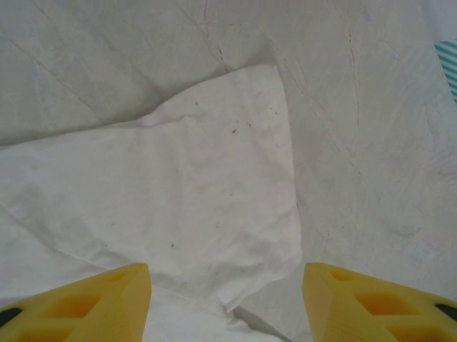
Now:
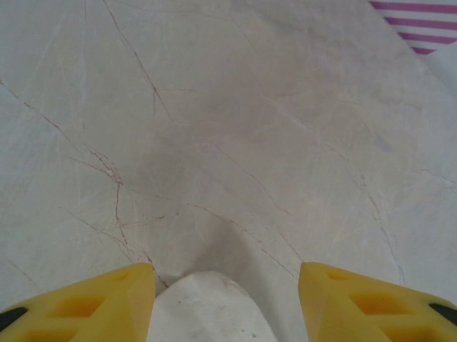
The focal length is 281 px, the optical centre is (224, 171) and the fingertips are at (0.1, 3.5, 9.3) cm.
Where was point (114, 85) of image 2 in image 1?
out of view
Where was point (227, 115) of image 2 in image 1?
out of view
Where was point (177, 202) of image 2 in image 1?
[241, 17]
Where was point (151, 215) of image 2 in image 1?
[224, 21]
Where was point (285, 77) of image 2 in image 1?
out of view
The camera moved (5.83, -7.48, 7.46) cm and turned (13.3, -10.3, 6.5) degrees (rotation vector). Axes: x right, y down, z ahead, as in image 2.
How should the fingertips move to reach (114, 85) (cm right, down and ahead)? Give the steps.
In image 1: out of view, so can't triangulate
Depth by eye ≈ 12.1 cm
Right of the camera = (x - centre x) · depth / focal length = (114 - 224) · 12.1 / 281 = -4.7 cm
Down from the camera = (y - centre y) · depth / focal length = (85 - 171) · 12.1 / 281 = -3.7 cm
From the fingertips = (right, down, depth) - fingertips = (-4.7, -3.7, 12.1) - (0.1, 3.5, 9.3) = (-4.8, -7.2, 2.8) cm
Is that point where the fingertips would close? no
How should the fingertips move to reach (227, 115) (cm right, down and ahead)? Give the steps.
In image 1: out of view, so can't triangulate
Depth by eye ≈ 13.3 cm
Right of the camera = (x - centre x) · depth / focal length = (227 - 224) · 13.3 / 281 = 0.1 cm
Down from the camera = (y - centre y) · depth / focal length = (115 - 171) · 13.3 / 281 = -2.7 cm
From the fingertips = (right, down, depth) - fingertips = (0.1, -2.7, 13.3) - (0.1, 3.5, 9.3) = (0.0, -6.2, 4.0) cm
Is that point where the fingertips would close? no
